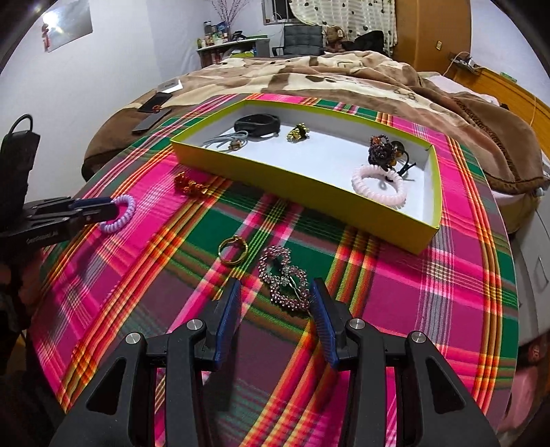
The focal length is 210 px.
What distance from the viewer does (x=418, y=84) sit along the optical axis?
771 mm

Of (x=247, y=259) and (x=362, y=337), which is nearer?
(x=362, y=337)

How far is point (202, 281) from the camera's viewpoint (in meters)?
0.140

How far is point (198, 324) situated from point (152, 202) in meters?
0.171

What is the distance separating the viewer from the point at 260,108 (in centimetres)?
28.6

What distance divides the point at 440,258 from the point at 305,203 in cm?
12.5

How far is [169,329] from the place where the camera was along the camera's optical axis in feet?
0.384

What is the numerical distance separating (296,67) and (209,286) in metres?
1.068

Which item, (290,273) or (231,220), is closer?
(290,273)

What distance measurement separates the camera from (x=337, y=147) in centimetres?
23.1

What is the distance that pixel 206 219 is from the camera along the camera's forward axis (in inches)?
6.90

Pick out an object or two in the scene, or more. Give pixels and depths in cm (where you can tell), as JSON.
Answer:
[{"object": "pink spiral tie", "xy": [378, 186]}, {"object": "black band", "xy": [256, 124]}, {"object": "rhinestone hair clip", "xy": [284, 279], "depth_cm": 13.6}, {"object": "box", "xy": [303, 182], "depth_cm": 15.4}, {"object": "dark beaded tie", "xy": [383, 150]}, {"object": "grey cord", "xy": [225, 140]}]

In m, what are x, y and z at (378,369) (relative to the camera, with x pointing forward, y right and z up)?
(0.052, 0.034, -0.045)

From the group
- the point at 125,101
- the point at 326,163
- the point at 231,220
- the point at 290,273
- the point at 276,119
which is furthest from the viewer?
the point at 125,101

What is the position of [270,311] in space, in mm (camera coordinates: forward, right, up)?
(124, -2, -50)

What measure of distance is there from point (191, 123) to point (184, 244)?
275 mm

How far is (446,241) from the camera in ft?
0.464

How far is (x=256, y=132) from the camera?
250 mm
